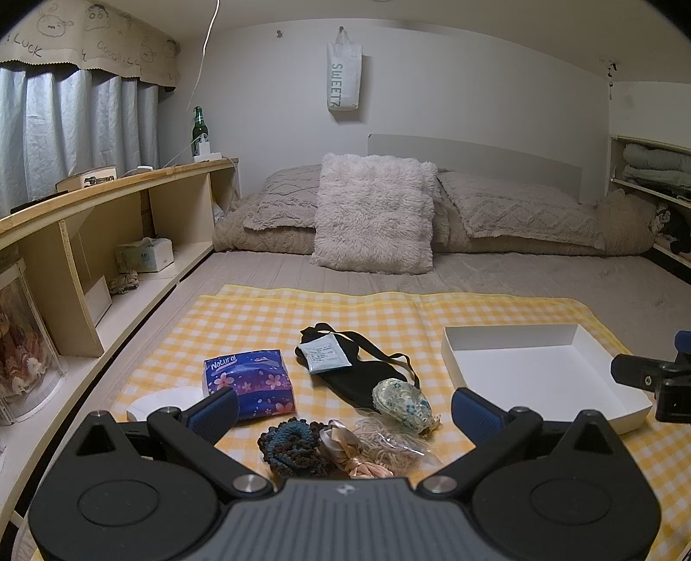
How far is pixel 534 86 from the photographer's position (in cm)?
107.5

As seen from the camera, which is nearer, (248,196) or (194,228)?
(194,228)

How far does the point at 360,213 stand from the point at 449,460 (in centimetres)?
72.8

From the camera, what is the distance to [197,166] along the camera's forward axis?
2.794ft

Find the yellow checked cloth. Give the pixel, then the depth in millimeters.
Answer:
(268, 319), 673 millimeters

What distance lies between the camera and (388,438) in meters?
0.36

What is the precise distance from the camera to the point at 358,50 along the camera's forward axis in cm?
96.7

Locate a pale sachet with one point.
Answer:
(324, 357)

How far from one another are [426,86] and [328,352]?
1.27 m

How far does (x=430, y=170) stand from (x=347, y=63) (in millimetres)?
598

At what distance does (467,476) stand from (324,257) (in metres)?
0.93

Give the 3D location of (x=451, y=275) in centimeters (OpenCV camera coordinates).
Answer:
(31.4, -11.8, 91.7)

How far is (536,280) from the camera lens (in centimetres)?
87.8

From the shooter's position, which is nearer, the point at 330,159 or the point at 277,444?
the point at 277,444

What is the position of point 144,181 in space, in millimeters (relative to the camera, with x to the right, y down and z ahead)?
(-449, -298, 574)

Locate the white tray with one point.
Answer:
(539,370)

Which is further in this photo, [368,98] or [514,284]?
[368,98]

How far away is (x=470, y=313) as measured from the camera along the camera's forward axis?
0.71m

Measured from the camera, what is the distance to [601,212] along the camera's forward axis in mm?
1194

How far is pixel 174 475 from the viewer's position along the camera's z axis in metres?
0.06
